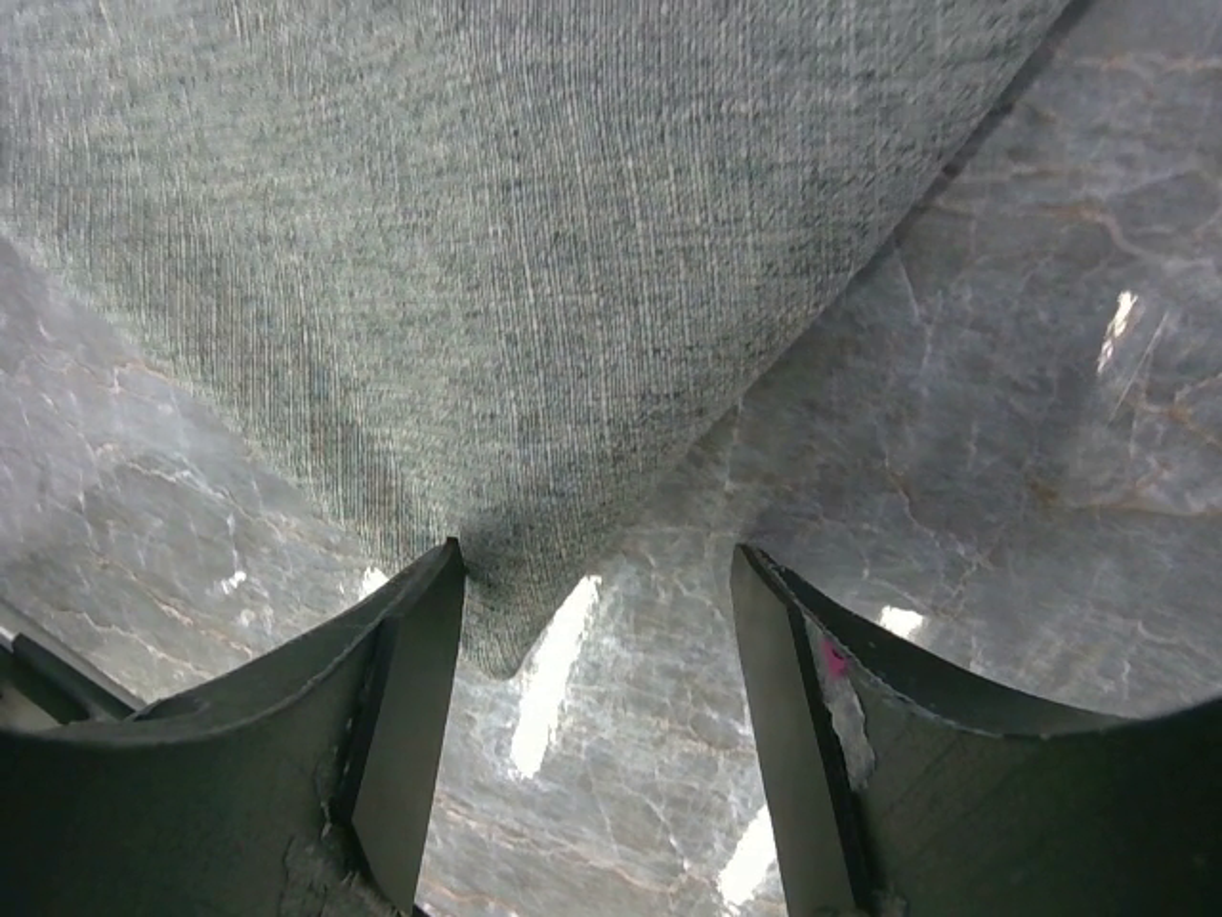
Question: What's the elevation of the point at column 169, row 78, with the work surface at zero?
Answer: The point at column 169, row 78 is 0.02 meters above the work surface.

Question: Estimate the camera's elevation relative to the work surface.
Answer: The camera is 0.13 meters above the work surface.

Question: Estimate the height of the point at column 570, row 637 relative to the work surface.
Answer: Relative to the work surface, the height of the point at column 570, row 637 is 0.00 meters.

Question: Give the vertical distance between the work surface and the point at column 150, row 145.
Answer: The point at column 150, row 145 is 0.02 meters above the work surface.

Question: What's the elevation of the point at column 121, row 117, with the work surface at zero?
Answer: Measured up from the work surface, the point at column 121, row 117 is at 0.02 meters.

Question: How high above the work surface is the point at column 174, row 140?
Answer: The point at column 174, row 140 is 0.02 meters above the work surface.

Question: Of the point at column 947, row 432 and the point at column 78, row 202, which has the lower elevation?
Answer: Of the point at column 947, row 432 and the point at column 78, row 202, the point at column 947, row 432 is lower.

